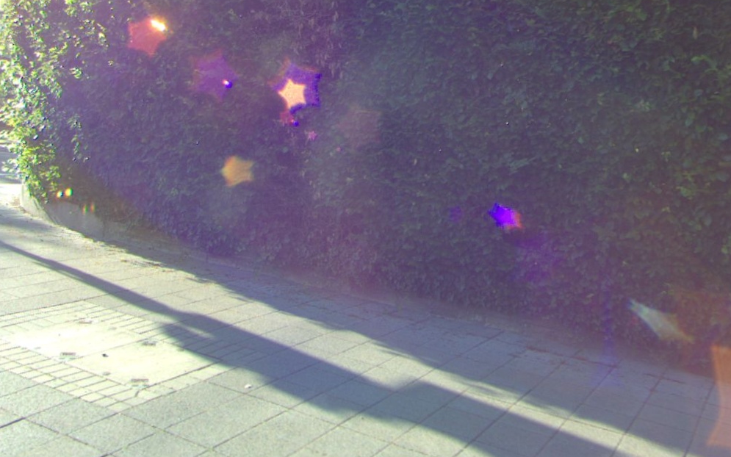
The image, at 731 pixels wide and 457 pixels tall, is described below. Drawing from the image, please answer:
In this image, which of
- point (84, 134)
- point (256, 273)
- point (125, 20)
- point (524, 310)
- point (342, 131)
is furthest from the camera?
point (84, 134)

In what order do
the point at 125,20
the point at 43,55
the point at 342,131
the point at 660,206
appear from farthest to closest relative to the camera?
the point at 43,55, the point at 125,20, the point at 342,131, the point at 660,206

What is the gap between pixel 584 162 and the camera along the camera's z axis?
17.2ft

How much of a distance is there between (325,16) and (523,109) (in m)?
1.93

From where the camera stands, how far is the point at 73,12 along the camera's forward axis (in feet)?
24.9

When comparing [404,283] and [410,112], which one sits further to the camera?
[404,283]

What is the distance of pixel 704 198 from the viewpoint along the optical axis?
4.85 meters

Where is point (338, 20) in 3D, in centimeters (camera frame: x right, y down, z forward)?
(-23, -171, 607)

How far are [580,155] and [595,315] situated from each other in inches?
44.8

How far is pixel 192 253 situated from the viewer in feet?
24.4

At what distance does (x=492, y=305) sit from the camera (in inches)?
228

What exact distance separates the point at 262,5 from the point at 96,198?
2.97 m

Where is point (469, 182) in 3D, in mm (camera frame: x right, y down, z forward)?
(814, -350, 5679)

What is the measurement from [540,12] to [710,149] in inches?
58.7

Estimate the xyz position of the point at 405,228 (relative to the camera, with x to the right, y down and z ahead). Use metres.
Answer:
(0.32, -0.01, 5.93)

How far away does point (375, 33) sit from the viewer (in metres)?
5.89

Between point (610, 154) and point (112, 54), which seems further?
point (112, 54)

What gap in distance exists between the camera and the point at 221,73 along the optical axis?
6682 millimetres

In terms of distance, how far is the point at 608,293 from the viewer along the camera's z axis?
5.29 meters

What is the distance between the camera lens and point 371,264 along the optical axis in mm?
6326

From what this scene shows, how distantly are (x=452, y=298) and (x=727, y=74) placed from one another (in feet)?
8.53

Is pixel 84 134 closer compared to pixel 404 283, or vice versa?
pixel 404 283

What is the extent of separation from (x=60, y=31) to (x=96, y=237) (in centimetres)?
221
